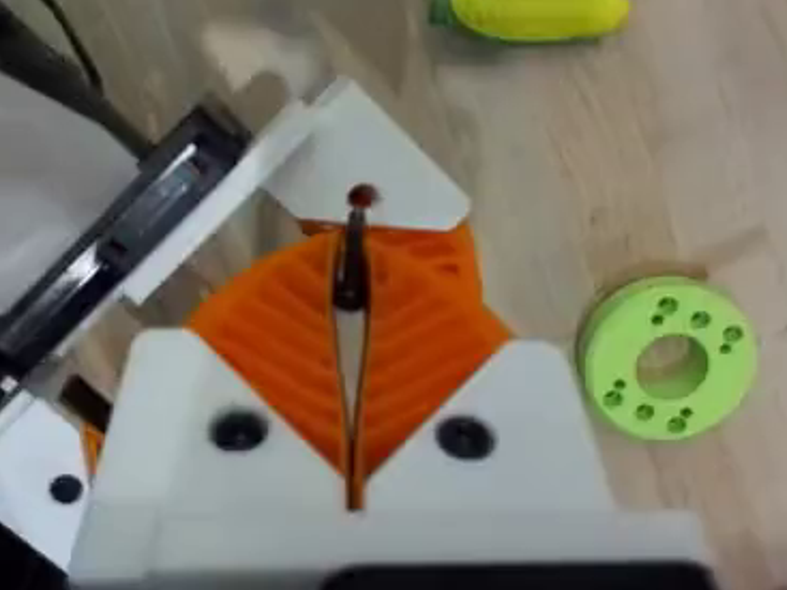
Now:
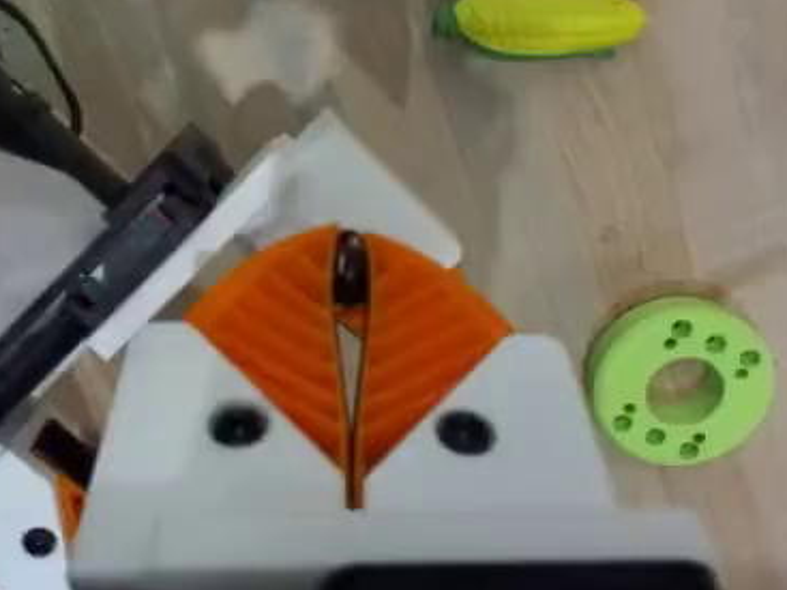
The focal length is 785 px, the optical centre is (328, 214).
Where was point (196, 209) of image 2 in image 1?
[223, 160]
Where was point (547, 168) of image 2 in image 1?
[538, 152]
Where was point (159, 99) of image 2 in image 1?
[166, 86]
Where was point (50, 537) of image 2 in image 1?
[76, 485]
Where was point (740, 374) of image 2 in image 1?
[724, 349]
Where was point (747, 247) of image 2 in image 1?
[728, 228]
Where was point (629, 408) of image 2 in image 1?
[619, 384]
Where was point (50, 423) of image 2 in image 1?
[74, 377]
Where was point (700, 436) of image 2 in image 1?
[686, 411]
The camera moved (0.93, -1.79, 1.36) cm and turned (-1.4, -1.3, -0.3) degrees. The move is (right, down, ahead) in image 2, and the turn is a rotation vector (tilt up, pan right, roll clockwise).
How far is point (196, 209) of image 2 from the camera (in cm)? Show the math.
In image 1: (223, 160)
Lens distortion: small
Without the rotation = (223, 160) rotated by (1.4, 1.3, 0.3) degrees = (241, 140)
Disparity in y = 140 − 209 = -69 px
Pixels from centre = 140 − 214 = -74 px
Depth = (focal length × move down − pixels from centre × move ahead) ÷ disparity = (785 × (-1.79) − (-74) × 1.36) ÷ (-69) = (-1405.15 − (-100.64)) ÷ (-69) = -1304.51 ÷ (-69) = 18.9 cm
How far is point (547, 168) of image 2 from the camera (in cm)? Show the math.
In image 1: (538, 152)
Lens distortion: small
Without the rotation = (538, 152) rotated by (1.4, 1.3, 0.3) degrees = (558, 133)
Disparity in y = 133 − 168 = -35 px
Pixels from centre = 133 − 214 = -81 px
Depth = (focal length × move down − pixels from centre × move ahead) ÷ disparity = (785 × (-1.79) − (-81) × 1.36) ÷ (-35) = (-1405.15 − (-110.16)) ÷ (-35) = -1294.99 ÷ (-35) = 37.0 cm
